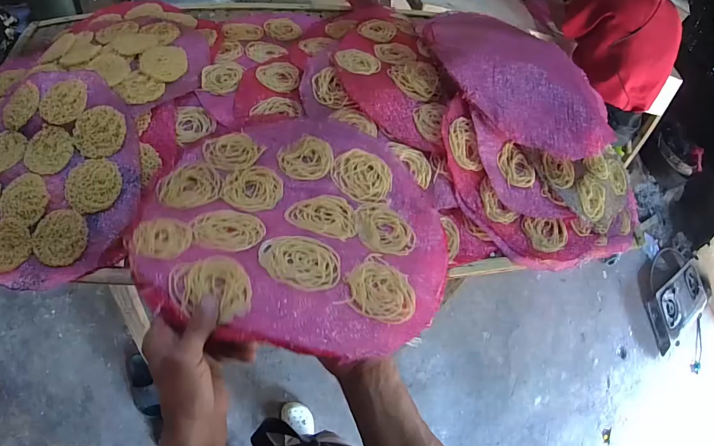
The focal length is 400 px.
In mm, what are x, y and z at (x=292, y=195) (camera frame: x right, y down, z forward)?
(-76, -33, 463)

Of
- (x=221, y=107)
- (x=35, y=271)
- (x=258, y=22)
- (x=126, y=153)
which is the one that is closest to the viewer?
(x=35, y=271)

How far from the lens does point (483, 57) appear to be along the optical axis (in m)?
0.576

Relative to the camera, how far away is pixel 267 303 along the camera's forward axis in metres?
0.324

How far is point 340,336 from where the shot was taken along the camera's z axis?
0.322 metres

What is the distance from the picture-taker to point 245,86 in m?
0.545

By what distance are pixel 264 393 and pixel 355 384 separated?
1014 millimetres

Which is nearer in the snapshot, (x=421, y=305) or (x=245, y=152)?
(x=421, y=305)

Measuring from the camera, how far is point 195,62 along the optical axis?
54.3 centimetres

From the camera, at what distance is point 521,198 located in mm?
549

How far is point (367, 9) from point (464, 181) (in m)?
0.430

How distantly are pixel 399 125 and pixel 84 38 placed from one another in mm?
550

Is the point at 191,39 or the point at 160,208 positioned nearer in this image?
the point at 160,208

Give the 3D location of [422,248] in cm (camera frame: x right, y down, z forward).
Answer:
(7.6, 2.9, 45.1)

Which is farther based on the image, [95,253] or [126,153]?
[126,153]

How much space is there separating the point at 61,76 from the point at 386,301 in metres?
0.540

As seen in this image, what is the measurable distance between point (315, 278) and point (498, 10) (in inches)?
49.35

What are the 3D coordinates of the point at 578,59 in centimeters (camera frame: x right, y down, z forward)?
(93.8, -60.1, 131.3)

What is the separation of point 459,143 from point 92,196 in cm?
49.7

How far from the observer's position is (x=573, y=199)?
1.805 ft

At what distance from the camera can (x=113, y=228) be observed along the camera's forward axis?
0.403 m

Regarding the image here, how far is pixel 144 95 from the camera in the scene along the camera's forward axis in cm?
47.1

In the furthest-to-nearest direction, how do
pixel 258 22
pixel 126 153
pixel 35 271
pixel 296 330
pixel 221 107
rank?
pixel 258 22, pixel 221 107, pixel 126 153, pixel 35 271, pixel 296 330
